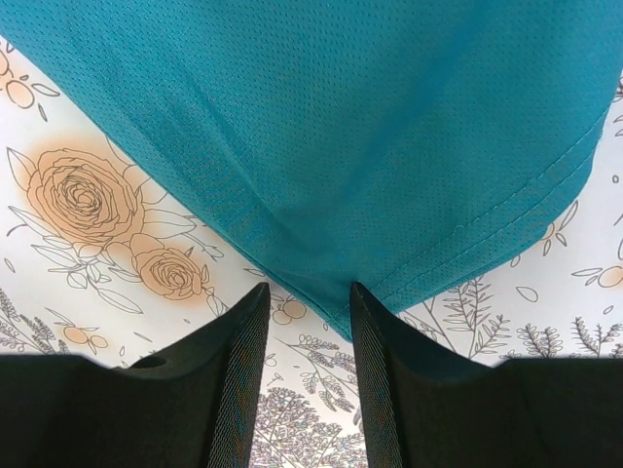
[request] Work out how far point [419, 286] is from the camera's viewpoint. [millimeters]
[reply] 145 mm from the camera.
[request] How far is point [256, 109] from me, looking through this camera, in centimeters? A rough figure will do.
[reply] Around 12 cm.
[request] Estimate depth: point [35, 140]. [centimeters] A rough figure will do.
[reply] Depth: 13 cm.
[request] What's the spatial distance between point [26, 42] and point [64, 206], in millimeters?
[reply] 55 mm or so.
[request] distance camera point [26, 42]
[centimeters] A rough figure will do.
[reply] It's 11 cm away.
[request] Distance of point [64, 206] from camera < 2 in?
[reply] nope
